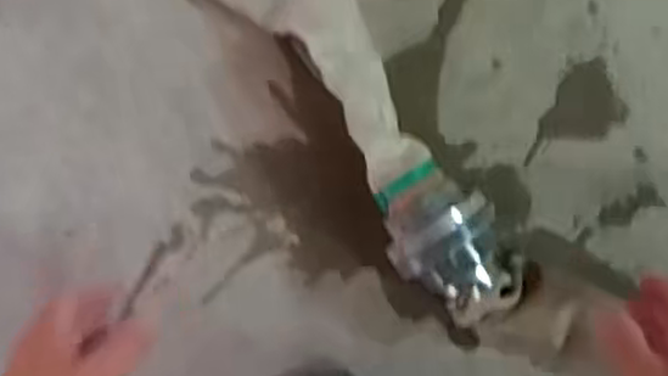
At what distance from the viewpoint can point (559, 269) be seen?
88.7 centimetres

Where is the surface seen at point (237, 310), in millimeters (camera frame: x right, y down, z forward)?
(-99, 129, 969)

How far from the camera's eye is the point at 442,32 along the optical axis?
2.937 ft

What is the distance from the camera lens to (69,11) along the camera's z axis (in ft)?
3.138

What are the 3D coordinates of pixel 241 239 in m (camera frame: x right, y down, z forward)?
(-0.095, 0.053, 0.961)

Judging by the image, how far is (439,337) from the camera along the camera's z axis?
931 millimetres

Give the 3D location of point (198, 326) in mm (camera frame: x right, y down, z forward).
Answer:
(-140, 146, 978)

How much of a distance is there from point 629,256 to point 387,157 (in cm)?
26.8

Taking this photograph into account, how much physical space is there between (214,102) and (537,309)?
39.0cm

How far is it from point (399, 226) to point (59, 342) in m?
0.360

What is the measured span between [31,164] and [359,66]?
383mm

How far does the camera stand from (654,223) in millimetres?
879

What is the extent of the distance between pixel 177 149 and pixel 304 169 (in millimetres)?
136

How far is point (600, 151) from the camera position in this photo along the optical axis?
2.884 feet

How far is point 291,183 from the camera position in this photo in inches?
37.19

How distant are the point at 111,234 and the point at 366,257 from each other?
274mm

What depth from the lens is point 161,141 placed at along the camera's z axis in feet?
3.169

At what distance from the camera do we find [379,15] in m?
0.908
